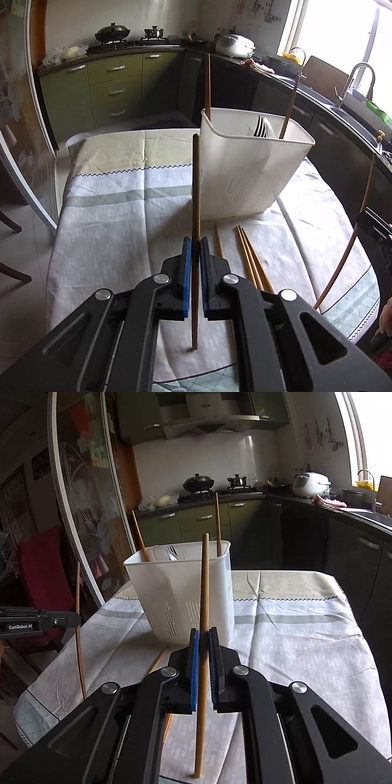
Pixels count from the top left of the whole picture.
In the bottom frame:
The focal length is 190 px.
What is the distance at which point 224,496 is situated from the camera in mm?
1606

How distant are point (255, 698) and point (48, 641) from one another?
1217 millimetres

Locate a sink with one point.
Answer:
(385, 519)

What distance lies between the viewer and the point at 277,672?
0.231 m

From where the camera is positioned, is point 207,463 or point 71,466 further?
point 207,463

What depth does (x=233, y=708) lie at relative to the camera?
0.067 metres

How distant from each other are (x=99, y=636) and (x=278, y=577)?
448 mm

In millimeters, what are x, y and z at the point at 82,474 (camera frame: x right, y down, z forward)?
(-661, -661, 808)

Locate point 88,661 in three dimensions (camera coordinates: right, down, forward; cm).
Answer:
(-21.2, 14.4, 30.9)

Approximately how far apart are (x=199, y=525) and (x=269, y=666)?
161.8 centimetres

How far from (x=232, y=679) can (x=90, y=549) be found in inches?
41.34

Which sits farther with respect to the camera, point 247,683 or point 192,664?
point 192,664

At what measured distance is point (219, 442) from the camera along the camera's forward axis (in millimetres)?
1694

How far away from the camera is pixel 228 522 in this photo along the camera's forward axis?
1690 millimetres

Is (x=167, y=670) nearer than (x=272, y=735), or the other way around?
(x=272, y=735)

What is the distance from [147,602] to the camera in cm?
27.9

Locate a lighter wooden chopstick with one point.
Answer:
[204,584]

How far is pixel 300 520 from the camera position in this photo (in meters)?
1.109

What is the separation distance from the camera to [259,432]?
1608 millimetres
